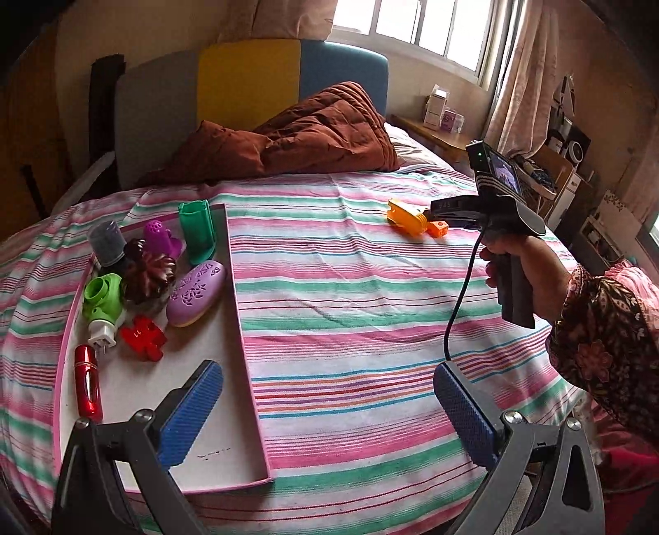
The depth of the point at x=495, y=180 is 21 cm.
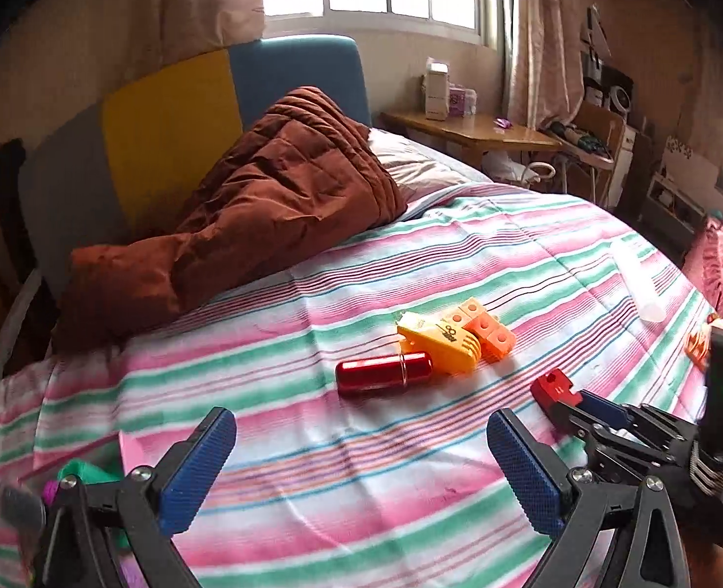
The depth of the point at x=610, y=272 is 32 cm.
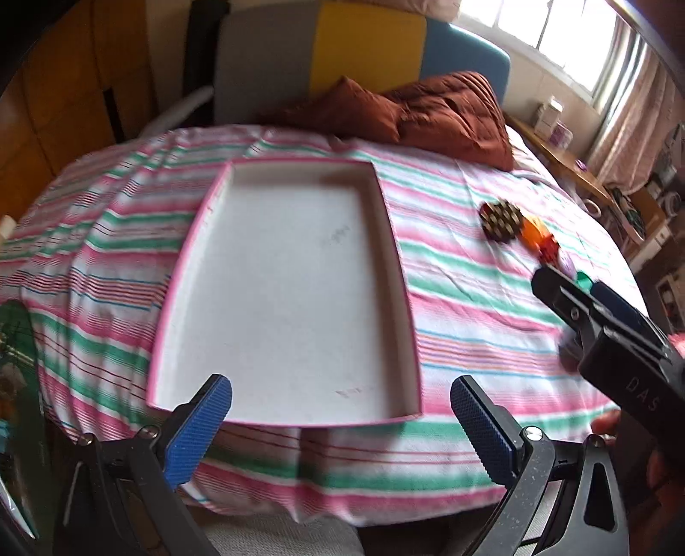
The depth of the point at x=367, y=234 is 27 cm.
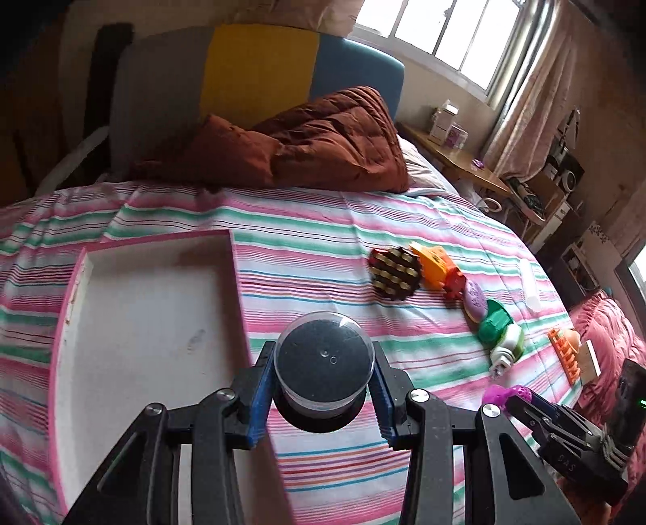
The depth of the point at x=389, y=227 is 39 cm.
